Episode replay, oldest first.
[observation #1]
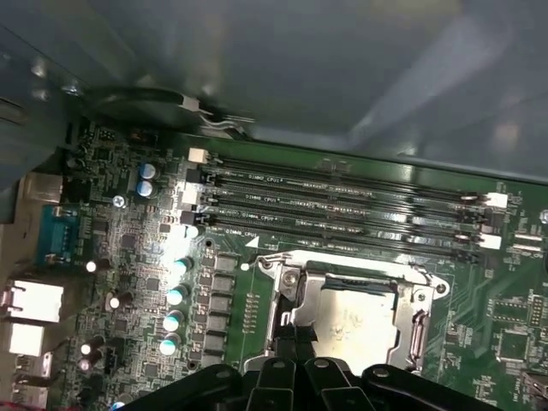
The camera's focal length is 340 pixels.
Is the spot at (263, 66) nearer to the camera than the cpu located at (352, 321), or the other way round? the spot at (263, 66)
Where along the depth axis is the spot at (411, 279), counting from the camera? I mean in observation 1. 18.0cm
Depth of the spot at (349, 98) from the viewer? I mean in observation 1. 10.9cm
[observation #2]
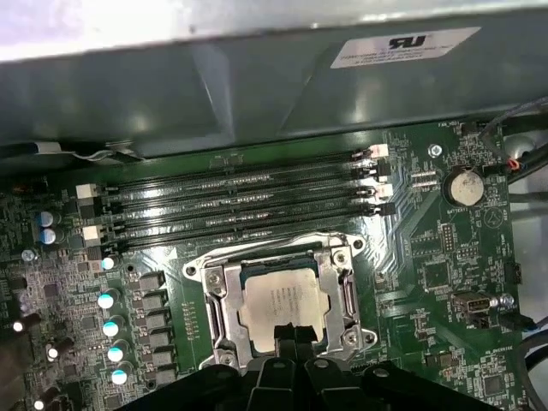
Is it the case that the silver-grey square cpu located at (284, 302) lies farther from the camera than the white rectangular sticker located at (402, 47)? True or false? true
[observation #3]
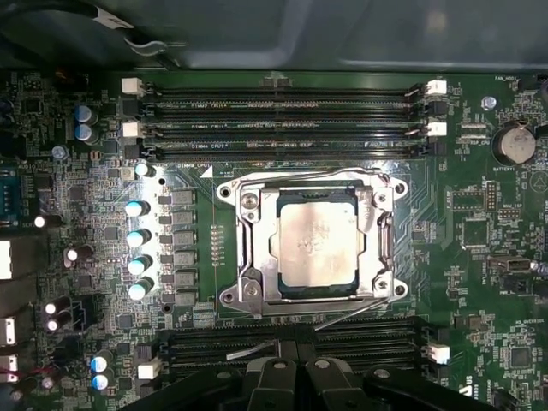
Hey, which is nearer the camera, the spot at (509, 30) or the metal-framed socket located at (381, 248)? the spot at (509, 30)
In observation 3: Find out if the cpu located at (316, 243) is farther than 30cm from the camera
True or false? false
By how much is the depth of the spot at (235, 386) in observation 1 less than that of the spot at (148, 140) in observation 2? 5.4cm
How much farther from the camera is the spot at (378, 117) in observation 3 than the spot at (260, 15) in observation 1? 11.0cm
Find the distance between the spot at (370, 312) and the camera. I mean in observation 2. 19.7cm
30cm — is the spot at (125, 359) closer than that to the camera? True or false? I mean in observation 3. true
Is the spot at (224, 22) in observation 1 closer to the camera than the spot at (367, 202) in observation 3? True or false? true
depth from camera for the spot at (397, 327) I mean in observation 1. 17.6cm
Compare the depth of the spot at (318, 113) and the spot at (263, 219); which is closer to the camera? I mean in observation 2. the spot at (318, 113)
